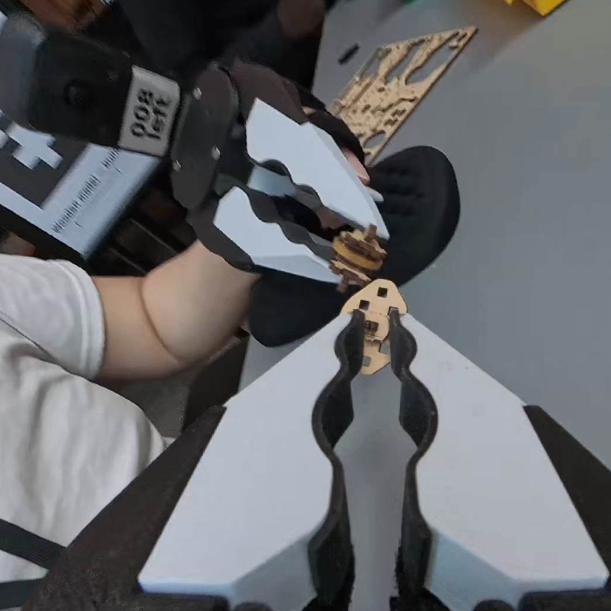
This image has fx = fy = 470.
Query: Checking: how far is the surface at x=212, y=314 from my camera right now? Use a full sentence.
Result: Measured from the camera, the surface at x=212, y=314 is 46.2cm away.
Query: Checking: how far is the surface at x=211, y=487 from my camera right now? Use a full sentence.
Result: Measured from the camera, the surface at x=211, y=487 is 7.9cm away.
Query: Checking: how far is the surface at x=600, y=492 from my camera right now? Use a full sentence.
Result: Measured from the camera, the surface at x=600, y=492 is 6.7cm away.
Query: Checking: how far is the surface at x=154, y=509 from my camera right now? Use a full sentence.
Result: Measured from the camera, the surface at x=154, y=509 is 7.6cm away.
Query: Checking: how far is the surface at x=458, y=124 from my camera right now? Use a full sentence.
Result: Measured from the camera, the surface at x=458, y=124 is 35.7cm away.
